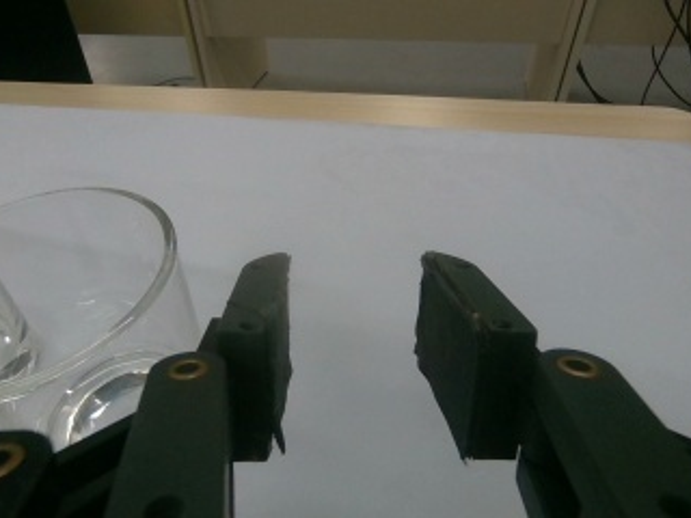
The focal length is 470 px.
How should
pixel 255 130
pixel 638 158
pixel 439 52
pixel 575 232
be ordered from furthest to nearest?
pixel 439 52 → pixel 255 130 → pixel 638 158 → pixel 575 232

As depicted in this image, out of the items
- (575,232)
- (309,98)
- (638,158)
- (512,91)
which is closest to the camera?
(575,232)

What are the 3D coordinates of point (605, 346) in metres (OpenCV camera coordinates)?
(0.104, 0.035, 0.195)

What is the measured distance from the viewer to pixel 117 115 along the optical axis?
1.231 feet

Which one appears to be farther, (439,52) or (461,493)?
(439,52)

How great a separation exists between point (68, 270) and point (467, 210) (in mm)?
199

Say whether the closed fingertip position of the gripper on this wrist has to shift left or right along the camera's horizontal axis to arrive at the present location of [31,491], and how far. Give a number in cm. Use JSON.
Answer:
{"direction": "left", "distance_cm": 3.5}

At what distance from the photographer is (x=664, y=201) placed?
268 millimetres

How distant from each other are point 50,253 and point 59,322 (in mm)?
29

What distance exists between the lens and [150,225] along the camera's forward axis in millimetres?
130

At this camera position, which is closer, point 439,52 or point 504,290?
point 504,290

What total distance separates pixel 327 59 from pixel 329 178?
2.226m

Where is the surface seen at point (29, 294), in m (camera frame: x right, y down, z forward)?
(-0.104, 0.012, 0.147)

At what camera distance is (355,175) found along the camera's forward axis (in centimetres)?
29.4

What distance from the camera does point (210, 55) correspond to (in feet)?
5.540

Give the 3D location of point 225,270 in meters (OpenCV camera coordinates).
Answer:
(-0.060, 0.006, 0.233)

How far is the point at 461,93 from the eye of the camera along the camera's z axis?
6.498 feet

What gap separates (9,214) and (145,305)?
6.6 cm

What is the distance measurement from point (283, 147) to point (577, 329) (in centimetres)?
21.3

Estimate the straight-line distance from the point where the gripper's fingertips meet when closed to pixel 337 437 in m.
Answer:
0.079

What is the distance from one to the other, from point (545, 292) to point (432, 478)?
10.4 cm

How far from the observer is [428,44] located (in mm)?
2405

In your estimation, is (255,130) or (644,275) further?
(255,130)

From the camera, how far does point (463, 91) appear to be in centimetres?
199.2

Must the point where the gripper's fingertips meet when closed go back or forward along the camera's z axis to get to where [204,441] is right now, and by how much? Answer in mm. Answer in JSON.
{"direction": "back", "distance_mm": 59}

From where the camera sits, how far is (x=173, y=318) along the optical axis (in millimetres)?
116

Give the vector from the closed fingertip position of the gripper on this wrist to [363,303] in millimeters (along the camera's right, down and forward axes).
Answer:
(7, 13, 102)
